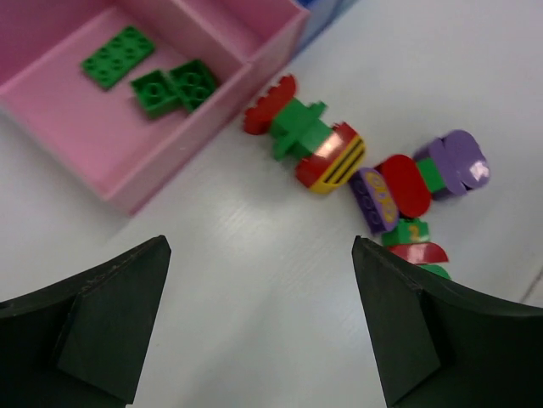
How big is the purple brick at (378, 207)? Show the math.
True size ≈ 6.1 cm
Edges: (360, 169), (389, 230)
Apparent size = √((389 − 360)² + (230 − 169)²) = 68 px
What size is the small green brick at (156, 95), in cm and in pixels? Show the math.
True size ≈ 3.7 cm
Edges: (146, 74), (165, 113)
Apparent size = √((165 − 146)² + (113 − 74)²) = 43 px
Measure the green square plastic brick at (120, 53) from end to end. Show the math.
True size ≈ 6.2 cm
Edges: (92, 78), (143, 35)
Apparent size = √((143 − 92)² + (78 − 35)²) = 67 px
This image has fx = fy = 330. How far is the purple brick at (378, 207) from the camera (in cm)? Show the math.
Distance = focal length × true size / apparent size = 330 × 6.1 / 68 = 29.6 cm
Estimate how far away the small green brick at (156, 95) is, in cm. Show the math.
Distance = focal length × true size / apparent size = 330 × 3.7 / 43 = 28.4 cm
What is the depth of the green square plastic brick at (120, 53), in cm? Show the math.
Distance = focal length × true size / apparent size = 330 × 6.2 / 67 = 30.5 cm
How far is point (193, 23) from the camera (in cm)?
26.6
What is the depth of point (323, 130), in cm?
30.7
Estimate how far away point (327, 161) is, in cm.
30.1
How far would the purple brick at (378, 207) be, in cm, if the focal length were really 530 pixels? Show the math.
Distance = focal length × true size / apparent size = 530 × 6.1 / 68 = 47.5 cm
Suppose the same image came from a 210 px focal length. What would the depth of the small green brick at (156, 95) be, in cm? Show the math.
Distance = focal length × true size / apparent size = 210 × 3.7 / 43 = 18.1 cm
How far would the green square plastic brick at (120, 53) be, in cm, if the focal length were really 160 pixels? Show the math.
Distance = focal length × true size / apparent size = 160 × 6.2 / 67 = 14.8 cm
